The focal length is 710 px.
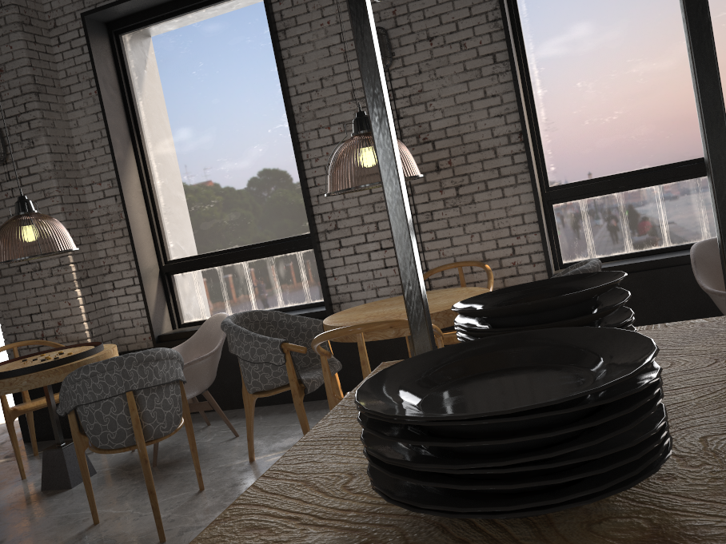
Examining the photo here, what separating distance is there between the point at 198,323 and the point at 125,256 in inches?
32.6

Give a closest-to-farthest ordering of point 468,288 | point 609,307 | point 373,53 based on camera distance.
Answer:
1. point 609,307
2. point 373,53
3. point 468,288

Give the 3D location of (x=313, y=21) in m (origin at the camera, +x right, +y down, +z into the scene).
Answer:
(-0.36, -1.82, 5.12)

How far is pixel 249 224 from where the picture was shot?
19.1 ft

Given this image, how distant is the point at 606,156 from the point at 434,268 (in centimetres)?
143

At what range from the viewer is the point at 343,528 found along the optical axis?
2.33ft

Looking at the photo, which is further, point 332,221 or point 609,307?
point 332,221

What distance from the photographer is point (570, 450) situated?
0.59 metres

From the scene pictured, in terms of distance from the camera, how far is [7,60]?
18.2 feet

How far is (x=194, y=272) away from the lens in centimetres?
603

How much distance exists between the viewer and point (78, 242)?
5.74 meters

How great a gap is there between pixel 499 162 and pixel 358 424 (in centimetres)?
404

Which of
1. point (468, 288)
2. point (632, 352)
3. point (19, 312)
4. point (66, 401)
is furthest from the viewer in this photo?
point (19, 312)

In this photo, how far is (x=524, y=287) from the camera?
3.87ft

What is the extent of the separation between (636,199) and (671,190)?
0.75ft

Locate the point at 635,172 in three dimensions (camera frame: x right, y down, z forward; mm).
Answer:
(1852, -675, 4849)

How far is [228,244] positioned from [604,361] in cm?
536

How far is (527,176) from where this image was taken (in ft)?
15.8

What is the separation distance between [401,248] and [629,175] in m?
3.92

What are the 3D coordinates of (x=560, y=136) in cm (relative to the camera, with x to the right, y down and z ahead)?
(139, -96, 500)

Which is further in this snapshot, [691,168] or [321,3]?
[321,3]

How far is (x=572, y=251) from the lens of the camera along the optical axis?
5083 millimetres

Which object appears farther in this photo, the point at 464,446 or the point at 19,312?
the point at 19,312
